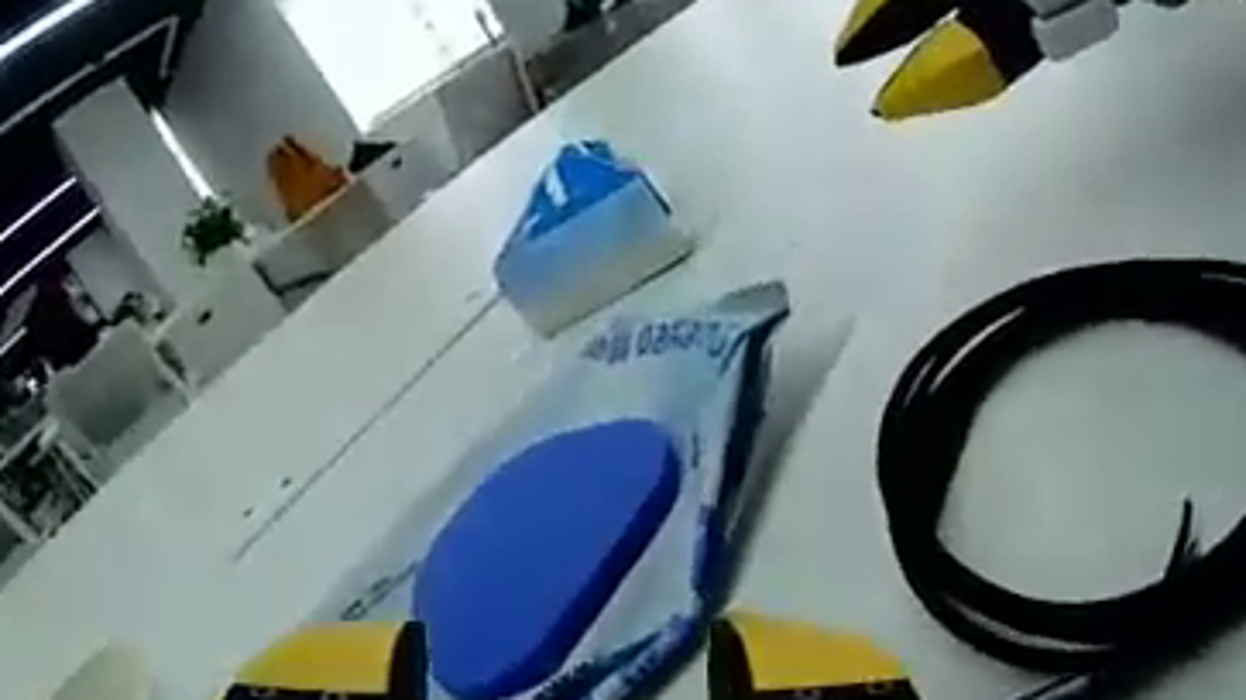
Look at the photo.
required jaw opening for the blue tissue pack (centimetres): 10.4
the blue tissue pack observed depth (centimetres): 39.7
